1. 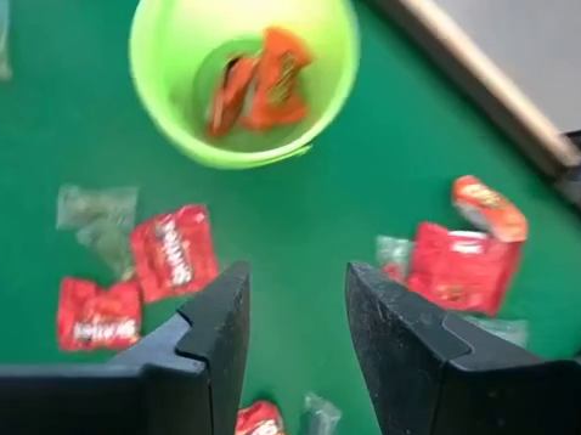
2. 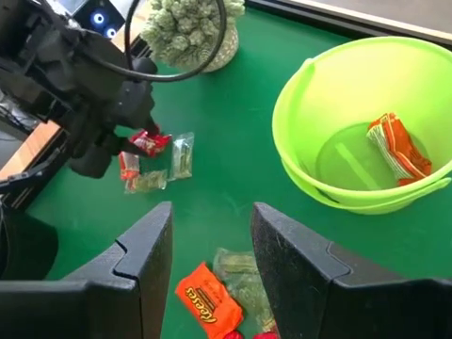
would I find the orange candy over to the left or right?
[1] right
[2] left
1
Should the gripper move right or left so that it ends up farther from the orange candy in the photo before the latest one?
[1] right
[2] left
2
